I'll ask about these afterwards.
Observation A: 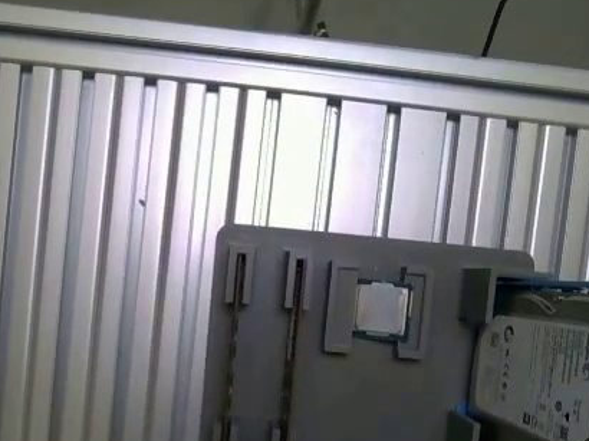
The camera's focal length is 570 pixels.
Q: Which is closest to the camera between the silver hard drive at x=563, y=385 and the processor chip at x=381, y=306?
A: the silver hard drive
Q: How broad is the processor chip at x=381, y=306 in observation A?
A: 3.2cm
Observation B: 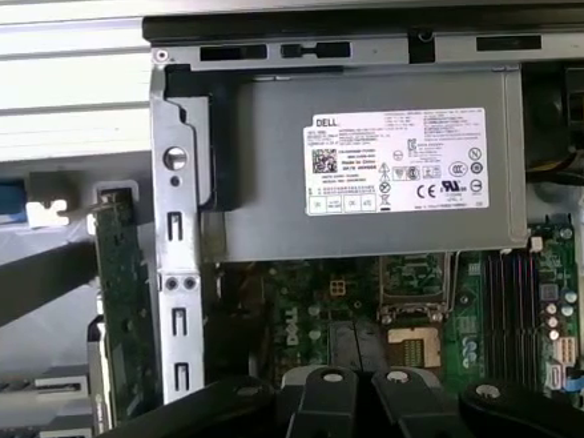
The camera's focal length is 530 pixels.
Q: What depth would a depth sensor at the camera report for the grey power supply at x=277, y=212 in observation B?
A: 22.2cm
